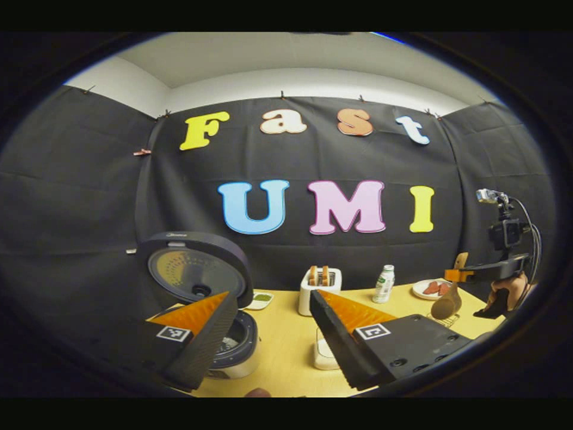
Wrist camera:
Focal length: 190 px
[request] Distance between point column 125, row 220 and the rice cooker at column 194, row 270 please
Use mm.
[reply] 829
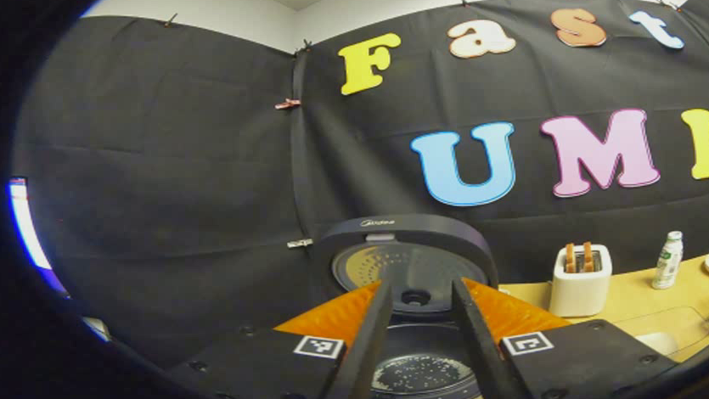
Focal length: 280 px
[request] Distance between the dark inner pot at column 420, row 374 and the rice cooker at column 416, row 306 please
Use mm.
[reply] 140
